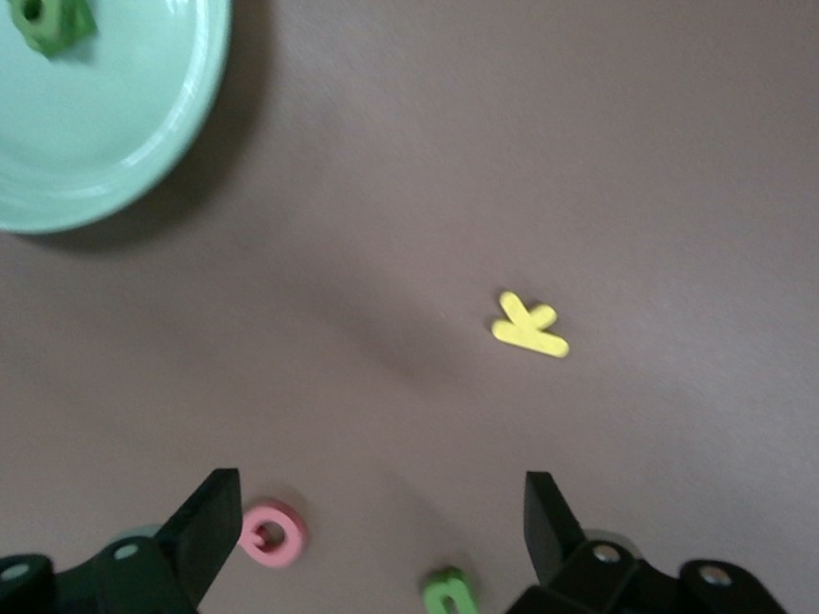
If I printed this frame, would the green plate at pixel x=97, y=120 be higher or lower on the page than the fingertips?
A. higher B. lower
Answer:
A
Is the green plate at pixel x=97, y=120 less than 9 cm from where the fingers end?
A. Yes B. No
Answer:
B
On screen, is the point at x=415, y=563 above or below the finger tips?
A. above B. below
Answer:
B
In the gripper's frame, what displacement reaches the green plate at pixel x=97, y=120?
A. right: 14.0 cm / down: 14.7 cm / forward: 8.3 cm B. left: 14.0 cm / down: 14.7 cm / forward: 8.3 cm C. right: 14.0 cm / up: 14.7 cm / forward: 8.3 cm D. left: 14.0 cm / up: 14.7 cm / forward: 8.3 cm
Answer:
D
